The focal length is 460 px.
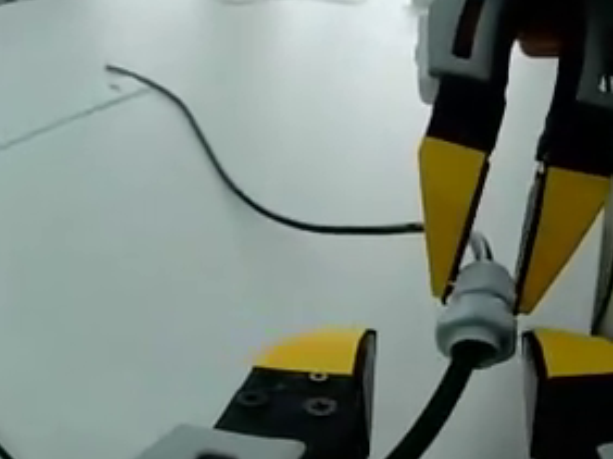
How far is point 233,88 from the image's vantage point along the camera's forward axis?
2.025ft

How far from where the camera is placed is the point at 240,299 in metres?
0.34

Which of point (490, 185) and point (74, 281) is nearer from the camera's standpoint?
point (74, 281)

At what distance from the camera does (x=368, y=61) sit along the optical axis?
771mm

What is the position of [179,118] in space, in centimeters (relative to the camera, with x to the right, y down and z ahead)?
(-15.9, -12.4, 53.6)

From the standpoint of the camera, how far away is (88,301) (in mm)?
314

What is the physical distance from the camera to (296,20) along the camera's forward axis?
0.93 meters

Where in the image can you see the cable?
(414,436)

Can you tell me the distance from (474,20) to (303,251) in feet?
0.88

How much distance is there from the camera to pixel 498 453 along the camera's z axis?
24.8cm

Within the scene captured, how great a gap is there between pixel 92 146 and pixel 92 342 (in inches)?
9.88

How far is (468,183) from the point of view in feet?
0.44

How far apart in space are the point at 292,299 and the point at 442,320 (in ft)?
0.74

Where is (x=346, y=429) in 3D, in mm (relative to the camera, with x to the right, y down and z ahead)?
(5, 35, 76)

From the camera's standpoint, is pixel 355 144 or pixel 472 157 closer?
pixel 472 157

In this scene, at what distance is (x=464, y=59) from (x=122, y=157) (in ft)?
1.32

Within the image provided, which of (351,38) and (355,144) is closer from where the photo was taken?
(355,144)

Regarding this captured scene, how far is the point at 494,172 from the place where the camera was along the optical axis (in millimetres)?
513
